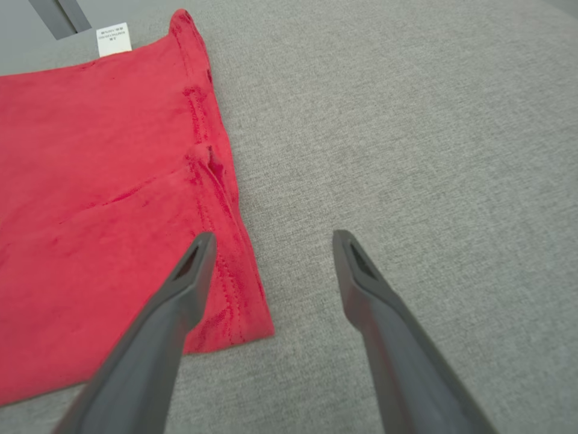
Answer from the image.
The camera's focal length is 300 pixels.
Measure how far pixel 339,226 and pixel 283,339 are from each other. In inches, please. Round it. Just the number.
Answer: 2
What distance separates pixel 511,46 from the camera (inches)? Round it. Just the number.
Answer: 8
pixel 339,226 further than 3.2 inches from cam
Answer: Yes.
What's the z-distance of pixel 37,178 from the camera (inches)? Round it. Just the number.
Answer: 6
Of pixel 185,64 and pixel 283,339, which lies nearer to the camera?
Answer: pixel 283,339
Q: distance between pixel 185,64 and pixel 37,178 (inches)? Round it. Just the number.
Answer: 5
